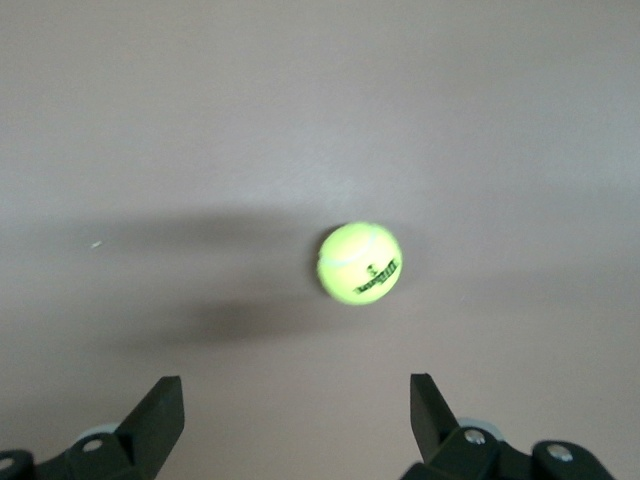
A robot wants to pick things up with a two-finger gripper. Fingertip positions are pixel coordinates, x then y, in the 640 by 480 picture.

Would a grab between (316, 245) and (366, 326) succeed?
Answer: No

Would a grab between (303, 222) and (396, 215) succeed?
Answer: No

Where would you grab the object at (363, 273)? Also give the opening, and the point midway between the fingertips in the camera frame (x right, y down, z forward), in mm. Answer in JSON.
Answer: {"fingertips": [[330, 307], [384, 217]], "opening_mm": 90, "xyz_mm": [30, 18, 333]}

